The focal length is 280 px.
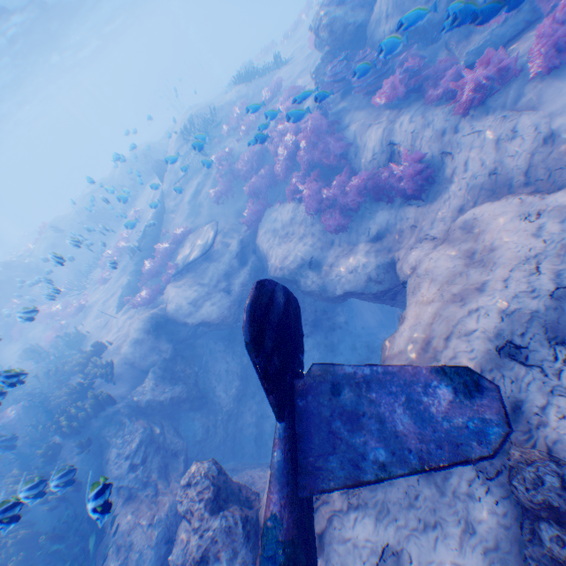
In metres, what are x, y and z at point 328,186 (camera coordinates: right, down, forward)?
(1.73, -3.69, 10.77)

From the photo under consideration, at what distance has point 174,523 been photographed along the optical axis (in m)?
6.54

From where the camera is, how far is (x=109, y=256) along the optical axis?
19.7 meters

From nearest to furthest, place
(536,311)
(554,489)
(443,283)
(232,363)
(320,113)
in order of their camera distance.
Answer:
(554,489) → (536,311) → (443,283) → (320,113) → (232,363)

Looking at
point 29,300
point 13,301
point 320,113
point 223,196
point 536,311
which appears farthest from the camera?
point 13,301

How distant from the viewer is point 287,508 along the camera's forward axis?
135 inches

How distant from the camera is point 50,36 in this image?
1006 inches

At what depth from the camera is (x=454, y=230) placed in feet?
21.6

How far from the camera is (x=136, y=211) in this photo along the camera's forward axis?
63.6 feet

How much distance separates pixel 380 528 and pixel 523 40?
35.9 ft

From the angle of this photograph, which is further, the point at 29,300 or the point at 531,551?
the point at 29,300

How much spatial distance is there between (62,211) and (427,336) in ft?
232

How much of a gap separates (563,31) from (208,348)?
1400 centimetres

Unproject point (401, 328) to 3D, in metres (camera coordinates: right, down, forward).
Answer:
(2.39, 0.92, 5.70)

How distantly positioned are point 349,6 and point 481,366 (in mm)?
13811

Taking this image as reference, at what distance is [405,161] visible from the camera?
8.41 meters

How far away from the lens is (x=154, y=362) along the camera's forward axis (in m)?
11.0

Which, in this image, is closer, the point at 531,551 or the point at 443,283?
the point at 531,551

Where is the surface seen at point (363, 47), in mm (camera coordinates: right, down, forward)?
(3113, -9167, 11008)

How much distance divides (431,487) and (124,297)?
584 inches

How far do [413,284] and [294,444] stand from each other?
438 cm

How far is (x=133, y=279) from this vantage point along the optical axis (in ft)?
49.0

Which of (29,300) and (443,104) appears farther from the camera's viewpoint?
(29,300)
